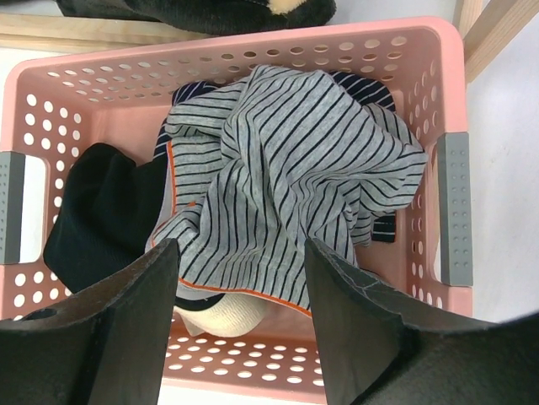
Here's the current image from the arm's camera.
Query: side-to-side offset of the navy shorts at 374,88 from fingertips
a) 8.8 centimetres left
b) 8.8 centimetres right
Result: b
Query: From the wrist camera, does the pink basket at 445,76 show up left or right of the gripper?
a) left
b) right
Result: b
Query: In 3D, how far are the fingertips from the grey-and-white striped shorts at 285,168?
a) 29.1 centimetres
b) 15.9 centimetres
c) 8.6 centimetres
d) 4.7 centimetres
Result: d
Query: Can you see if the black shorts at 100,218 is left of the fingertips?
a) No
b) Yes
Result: b
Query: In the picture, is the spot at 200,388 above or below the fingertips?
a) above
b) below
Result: b
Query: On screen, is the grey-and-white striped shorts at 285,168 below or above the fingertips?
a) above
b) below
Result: a
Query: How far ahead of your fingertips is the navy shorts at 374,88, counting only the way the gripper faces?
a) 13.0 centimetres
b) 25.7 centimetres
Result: a
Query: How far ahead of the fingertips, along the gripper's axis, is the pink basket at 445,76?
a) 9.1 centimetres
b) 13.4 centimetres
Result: a
